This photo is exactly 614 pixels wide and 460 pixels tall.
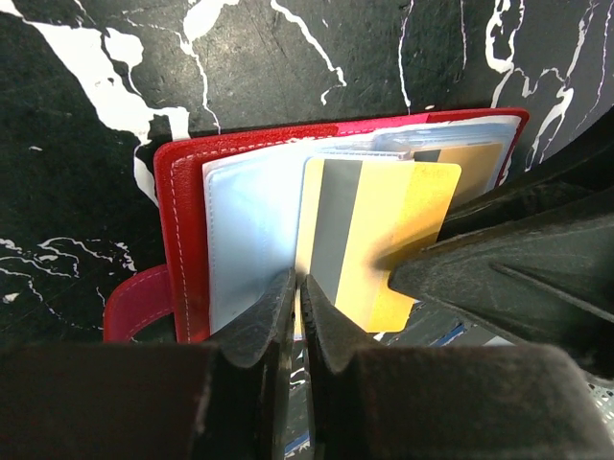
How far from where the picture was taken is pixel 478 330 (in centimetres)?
31.6

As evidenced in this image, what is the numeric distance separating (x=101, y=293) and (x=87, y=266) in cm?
1.1

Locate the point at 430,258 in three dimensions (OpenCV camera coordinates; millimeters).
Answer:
(46, 9, 132)

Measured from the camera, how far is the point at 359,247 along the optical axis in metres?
0.144

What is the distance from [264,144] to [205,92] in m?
0.022

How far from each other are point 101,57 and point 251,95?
3.8 cm

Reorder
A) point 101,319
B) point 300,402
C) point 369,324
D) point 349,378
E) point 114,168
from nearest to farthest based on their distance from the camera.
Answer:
point 349,378
point 114,168
point 101,319
point 369,324
point 300,402

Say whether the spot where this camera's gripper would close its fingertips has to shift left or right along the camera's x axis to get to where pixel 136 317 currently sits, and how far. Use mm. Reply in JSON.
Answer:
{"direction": "left", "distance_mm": 50}

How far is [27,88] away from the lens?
0.260 feet

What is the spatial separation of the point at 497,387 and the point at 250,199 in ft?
0.313

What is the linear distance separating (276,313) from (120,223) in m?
0.052

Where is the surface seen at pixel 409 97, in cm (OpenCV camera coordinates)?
(3.9, -4.9, 13.5)

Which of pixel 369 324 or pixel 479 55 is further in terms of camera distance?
pixel 369 324

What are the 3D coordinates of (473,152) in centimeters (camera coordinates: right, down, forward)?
(7.0, -3.2, 15.1)

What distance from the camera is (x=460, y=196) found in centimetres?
16.4

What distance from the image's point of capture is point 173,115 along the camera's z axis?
9.8 cm

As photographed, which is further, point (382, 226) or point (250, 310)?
point (382, 226)

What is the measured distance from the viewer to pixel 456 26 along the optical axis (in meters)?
0.128

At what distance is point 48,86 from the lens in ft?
0.266

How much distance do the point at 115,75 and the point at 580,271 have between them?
0.148 m

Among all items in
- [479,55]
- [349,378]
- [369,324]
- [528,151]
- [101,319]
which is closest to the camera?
[349,378]

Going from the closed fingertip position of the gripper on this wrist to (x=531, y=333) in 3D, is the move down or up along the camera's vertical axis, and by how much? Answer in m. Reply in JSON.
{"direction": "down", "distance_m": 0.018}

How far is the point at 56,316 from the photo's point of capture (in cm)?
11.2

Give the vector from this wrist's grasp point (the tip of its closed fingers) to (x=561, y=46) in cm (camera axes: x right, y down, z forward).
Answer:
(11.7, -10.1, 1.5)

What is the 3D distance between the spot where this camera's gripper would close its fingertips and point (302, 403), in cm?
12.0

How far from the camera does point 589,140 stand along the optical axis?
0.136 m

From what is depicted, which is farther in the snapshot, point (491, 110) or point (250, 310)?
point (491, 110)
